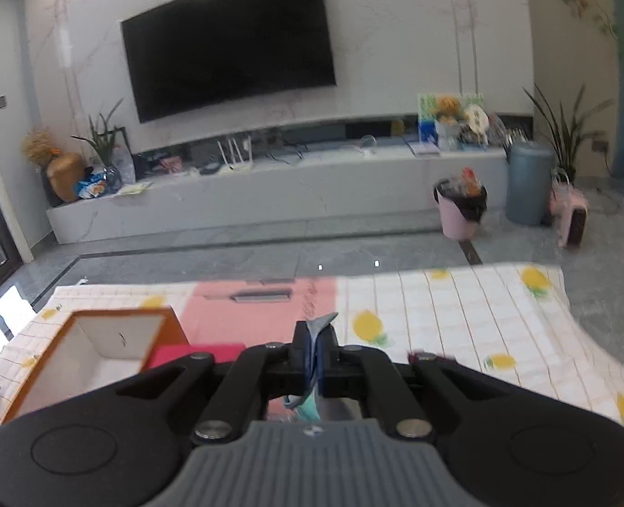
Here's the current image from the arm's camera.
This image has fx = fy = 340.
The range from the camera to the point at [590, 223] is 1.39 meters.
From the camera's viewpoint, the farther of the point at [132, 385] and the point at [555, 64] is the point at [555, 64].
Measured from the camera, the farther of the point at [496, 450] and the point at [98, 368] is the point at [98, 368].
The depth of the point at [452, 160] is 1.57 meters.
